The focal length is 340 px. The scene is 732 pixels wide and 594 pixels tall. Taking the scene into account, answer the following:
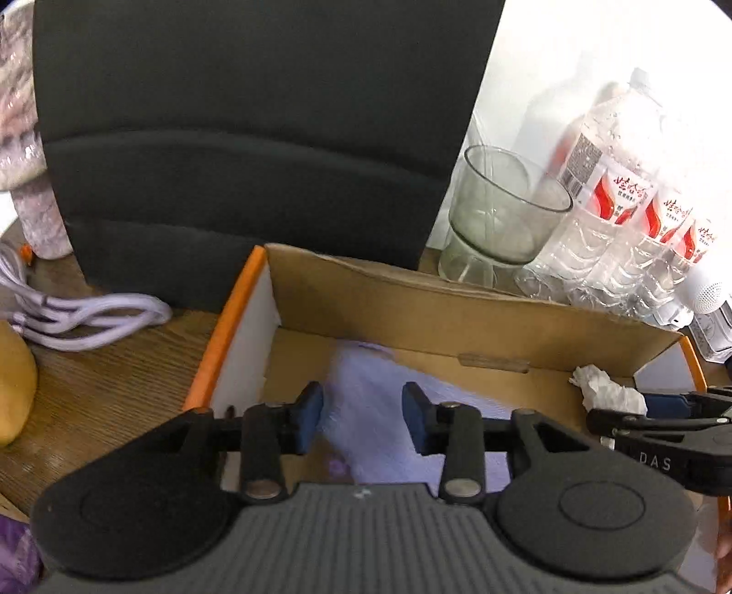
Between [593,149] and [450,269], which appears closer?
[593,149]

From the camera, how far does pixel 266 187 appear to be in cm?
16.2

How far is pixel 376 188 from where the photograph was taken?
0.158 m

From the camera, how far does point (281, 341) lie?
22.0cm

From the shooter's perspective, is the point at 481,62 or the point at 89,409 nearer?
the point at 481,62

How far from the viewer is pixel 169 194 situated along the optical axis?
16.6 cm

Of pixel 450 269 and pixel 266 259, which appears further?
pixel 450 269

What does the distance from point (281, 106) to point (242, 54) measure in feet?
0.106

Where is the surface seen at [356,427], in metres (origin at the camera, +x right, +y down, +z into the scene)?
(-0.005, 0.069, 0.186)

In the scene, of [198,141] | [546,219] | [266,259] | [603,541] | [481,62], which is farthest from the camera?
[546,219]

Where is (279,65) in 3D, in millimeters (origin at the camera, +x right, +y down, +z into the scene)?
(-36, -102, 116)

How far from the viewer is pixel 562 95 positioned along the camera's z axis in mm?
194

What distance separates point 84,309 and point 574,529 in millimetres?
271

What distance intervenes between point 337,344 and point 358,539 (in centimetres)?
18.0

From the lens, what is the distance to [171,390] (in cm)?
18.5

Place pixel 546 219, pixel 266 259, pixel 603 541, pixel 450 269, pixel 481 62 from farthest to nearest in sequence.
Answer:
1. pixel 450 269
2. pixel 546 219
3. pixel 266 259
4. pixel 481 62
5. pixel 603 541

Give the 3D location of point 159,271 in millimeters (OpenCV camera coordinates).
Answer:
(-141, -24, 205)

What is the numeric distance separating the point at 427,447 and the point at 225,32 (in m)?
0.179

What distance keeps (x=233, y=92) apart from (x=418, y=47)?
8.3cm

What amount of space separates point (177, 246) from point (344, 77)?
0.144 meters

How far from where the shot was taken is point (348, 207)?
6.60 inches

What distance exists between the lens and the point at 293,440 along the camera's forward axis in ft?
0.315

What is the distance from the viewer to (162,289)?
8.50 inches
